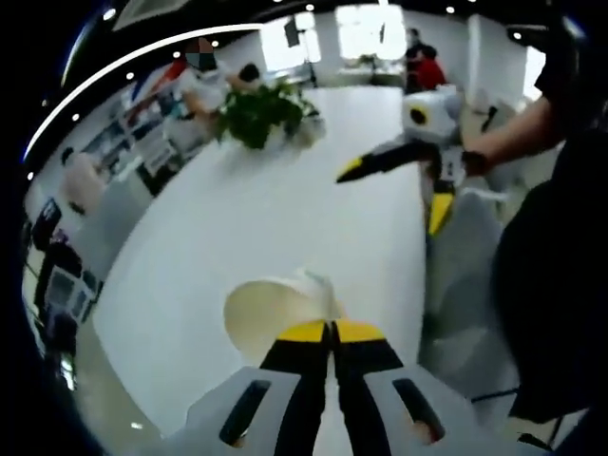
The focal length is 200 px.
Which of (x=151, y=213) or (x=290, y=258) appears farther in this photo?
(x=151, y=213)

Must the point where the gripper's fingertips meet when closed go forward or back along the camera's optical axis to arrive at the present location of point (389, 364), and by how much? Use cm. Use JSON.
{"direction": "back", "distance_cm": 6.0}

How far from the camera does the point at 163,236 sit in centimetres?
58.0

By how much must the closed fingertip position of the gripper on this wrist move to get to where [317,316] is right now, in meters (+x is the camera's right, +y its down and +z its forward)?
(-0.001, -0.007, -0.025)

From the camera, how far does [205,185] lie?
73.0cm

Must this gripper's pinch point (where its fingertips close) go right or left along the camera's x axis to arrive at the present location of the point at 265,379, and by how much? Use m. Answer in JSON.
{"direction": "left", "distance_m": 0.018}

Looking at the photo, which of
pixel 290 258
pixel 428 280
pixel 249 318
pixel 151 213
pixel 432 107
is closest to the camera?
pixel 249 318

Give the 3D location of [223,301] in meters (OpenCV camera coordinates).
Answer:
(-0.229, 0.154, 0.399)

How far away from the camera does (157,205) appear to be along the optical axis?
738 mm

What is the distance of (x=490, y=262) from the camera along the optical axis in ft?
0.846

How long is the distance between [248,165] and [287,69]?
15.670 ft

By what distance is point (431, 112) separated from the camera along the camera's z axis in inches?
7.23

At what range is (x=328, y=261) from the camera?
1.412ft

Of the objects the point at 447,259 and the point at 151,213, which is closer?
the point at 447,259

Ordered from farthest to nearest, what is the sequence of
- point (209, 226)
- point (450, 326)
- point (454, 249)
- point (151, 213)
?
point (151, 213)
point (209, 226)
point (454, 249)
point (450, 326)

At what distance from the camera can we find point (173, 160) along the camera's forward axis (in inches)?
83.45

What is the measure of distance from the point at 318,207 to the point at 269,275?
8.76 inches

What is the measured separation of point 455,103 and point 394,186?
382 millimetres

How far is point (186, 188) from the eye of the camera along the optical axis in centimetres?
75.7

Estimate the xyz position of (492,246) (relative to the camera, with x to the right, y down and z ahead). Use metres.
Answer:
(0.293, 0.022, 0.264)

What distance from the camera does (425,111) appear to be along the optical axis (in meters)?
0.187

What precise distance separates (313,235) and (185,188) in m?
0.711

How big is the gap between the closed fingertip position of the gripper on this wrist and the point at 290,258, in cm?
33.2

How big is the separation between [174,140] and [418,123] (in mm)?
2775

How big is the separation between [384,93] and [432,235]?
157.3 centimetres

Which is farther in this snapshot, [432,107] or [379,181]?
[379,181]

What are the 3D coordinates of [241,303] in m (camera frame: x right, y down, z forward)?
(-0.048, 0.040, 0.105)
